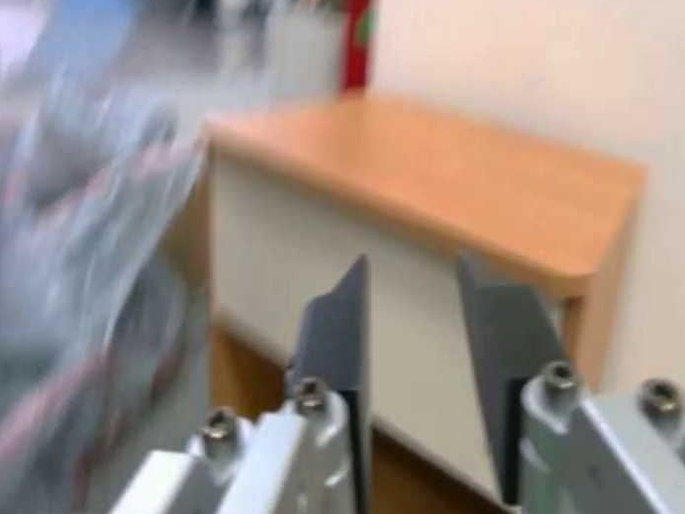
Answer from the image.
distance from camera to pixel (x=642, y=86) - 558 mm
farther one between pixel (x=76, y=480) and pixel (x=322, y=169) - pixel (x=76, y=480)
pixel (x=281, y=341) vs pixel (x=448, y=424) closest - pixel (x=448, y=424)
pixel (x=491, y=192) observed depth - 418 mm
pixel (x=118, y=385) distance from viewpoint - 746 mm
